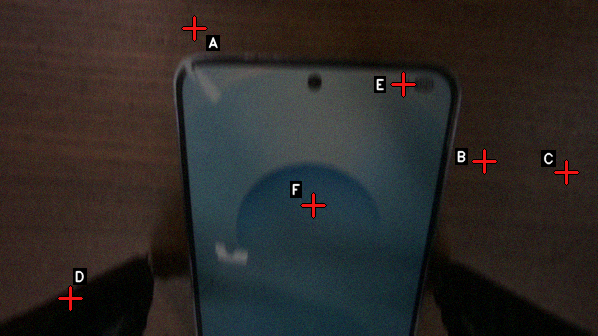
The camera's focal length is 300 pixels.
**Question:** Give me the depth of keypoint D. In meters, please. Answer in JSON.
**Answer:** {"result_m": 0.066}

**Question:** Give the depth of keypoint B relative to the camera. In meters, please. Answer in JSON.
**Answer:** {"result_m": 0.087}

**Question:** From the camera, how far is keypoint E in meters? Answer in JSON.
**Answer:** {"result_m": 0.077}

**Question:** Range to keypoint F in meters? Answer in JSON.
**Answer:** {"result_m": 0.086}

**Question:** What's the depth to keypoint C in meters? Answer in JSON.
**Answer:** {"result_m": 0.087}

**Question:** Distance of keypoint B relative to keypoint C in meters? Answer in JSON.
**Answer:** {"result_m": 0.024}

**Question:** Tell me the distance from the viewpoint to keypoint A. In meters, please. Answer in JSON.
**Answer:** {"result_m": 0.079}

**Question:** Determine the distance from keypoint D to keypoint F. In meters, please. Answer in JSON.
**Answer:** {"result_m": 0.061}

